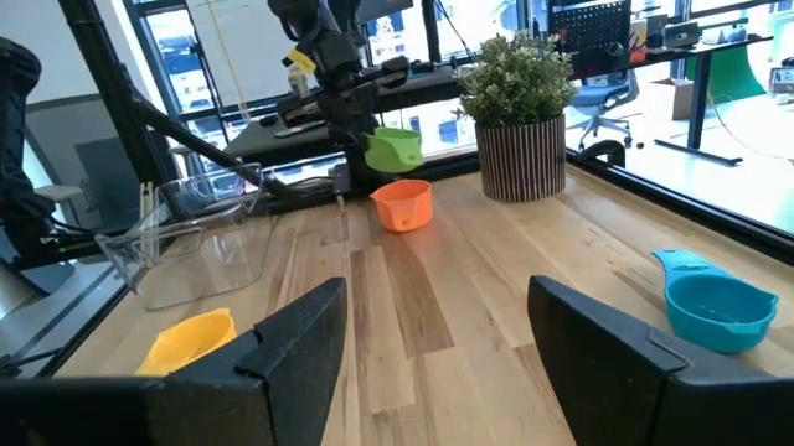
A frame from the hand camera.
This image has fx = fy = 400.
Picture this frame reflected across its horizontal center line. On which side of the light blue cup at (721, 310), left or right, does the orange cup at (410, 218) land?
Left
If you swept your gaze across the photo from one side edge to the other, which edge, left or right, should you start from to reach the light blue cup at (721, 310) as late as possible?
Left
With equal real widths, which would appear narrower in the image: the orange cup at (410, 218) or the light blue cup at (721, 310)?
The orange cup
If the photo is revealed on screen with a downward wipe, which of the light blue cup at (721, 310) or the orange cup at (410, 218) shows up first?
The orange cup
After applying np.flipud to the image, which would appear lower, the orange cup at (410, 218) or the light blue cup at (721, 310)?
The orange cup
